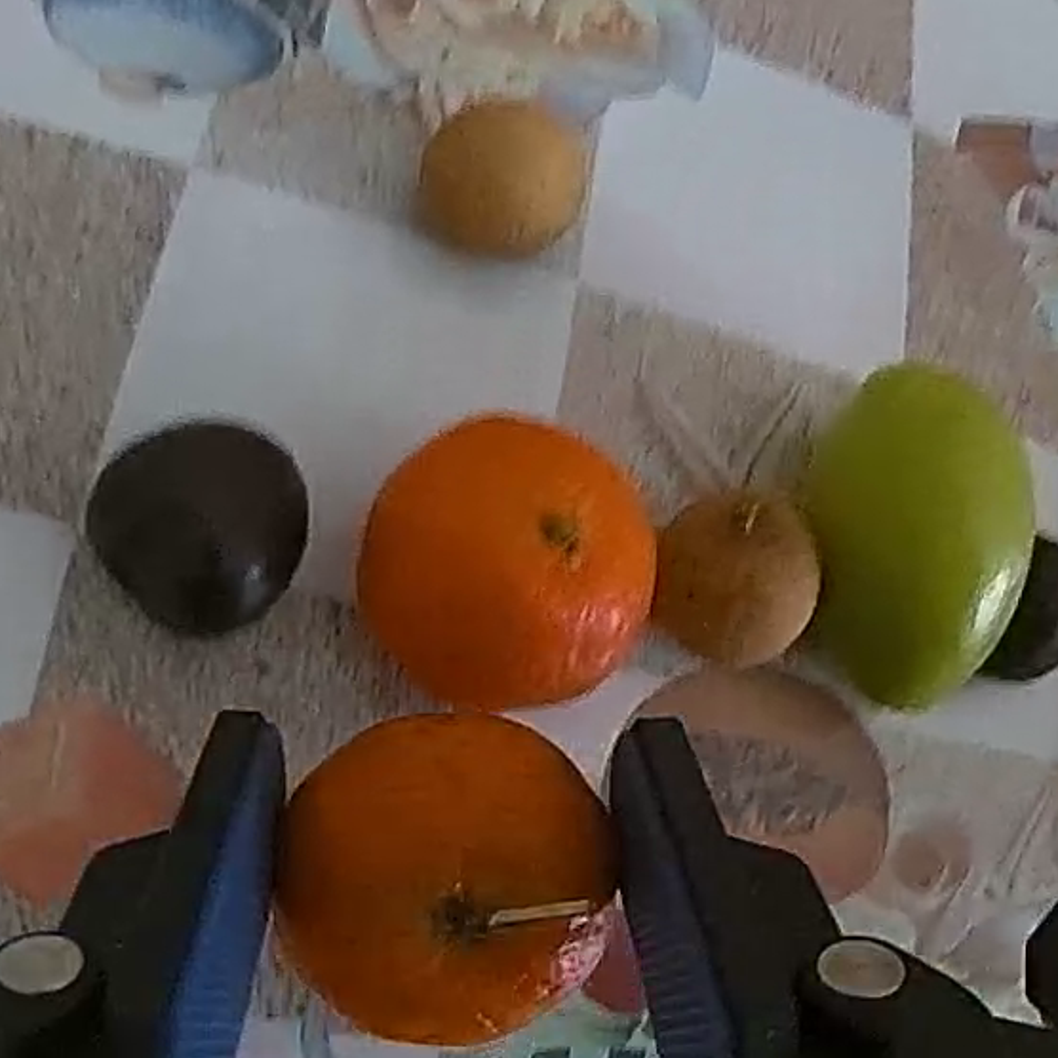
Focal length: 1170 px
> If the small brown fruit seen at (735,562) were pushed toward the left edge of the photo, would it get horizontally farther from the green mango seen at (914,484)?
Yes
> Listing them right to left as the camera sees them, which should I name first, the dark fruit seen at (196,520) or the green mango seen at (914,484)?
The green mango
> If this photo were flipped left to right, would the dark fruit seen at (196,520) appear to the right or left of the small brown fruit seen at (735,562)?
Right
